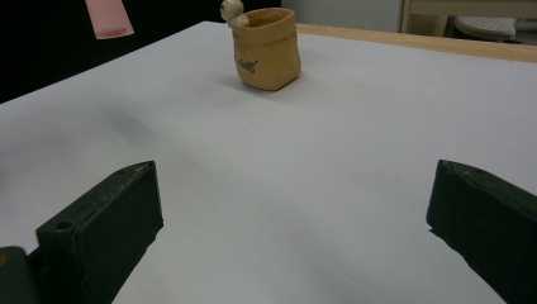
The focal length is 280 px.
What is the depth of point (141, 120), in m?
0.34
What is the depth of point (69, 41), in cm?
81.8
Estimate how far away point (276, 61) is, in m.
0.31
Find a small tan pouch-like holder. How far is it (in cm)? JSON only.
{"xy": [267, 58], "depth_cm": 31.0}
